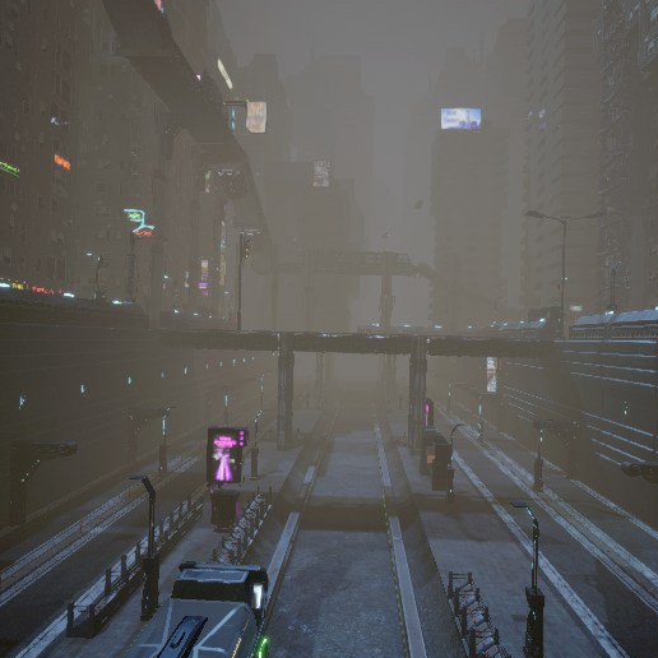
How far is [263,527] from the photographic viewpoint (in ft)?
82.4

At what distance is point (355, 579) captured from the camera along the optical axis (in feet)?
69.2

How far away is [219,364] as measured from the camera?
2386 inches

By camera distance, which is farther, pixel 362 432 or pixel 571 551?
pixel 362 432

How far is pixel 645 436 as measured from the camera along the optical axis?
1012 inches

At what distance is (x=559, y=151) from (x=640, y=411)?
58497 mm

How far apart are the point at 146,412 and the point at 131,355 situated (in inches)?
207

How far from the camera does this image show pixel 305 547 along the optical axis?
2435 centimetres

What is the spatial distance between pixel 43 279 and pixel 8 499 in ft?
74.9

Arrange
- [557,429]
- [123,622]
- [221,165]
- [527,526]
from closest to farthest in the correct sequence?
[123,622], [527,526], [557,429], [221,165]

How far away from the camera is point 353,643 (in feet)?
54.5

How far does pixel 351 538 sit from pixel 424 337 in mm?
21089

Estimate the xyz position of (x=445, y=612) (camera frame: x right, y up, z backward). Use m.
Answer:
(5.14, -12.49, -17.43)

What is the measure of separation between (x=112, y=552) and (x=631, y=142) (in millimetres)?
63861

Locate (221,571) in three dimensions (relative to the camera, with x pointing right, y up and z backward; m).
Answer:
(-3.10, -7.04, -11.77)

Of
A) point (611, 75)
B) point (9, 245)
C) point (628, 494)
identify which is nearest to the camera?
point (628, 494)

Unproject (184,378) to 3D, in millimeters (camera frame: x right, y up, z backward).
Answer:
(-16918, -5866, -48567)

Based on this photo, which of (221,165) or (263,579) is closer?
(263,579)

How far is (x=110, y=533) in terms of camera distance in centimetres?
2370

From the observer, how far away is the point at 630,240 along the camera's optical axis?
47.1 meters

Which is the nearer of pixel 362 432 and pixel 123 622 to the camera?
pixel 123 622

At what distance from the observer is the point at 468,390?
63960 millimetres

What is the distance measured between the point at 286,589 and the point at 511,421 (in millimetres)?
38457
